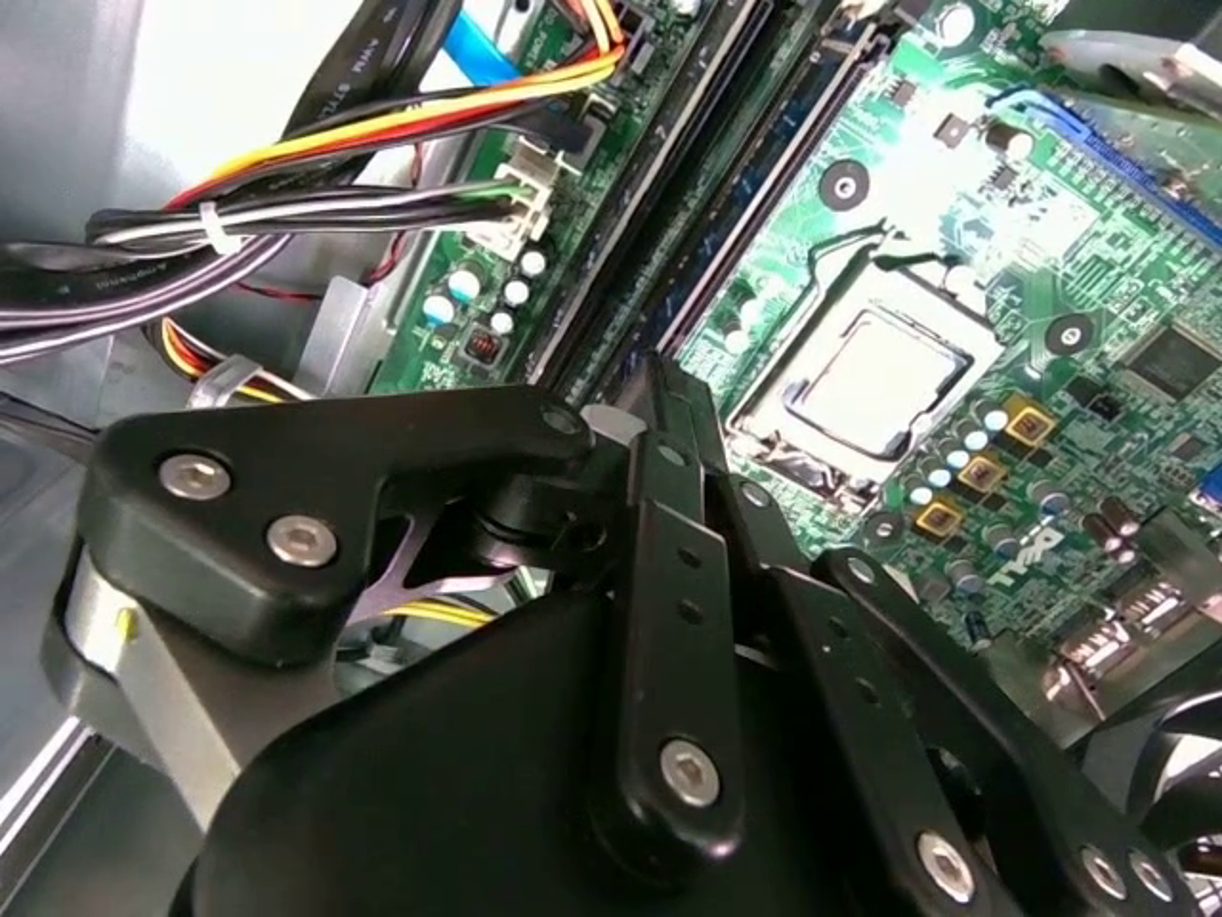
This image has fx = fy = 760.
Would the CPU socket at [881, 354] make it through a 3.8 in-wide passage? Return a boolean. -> true
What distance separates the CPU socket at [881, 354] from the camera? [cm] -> 19.9 cm
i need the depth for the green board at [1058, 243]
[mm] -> 186 mm
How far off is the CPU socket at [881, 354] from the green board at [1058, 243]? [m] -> 0.049 m
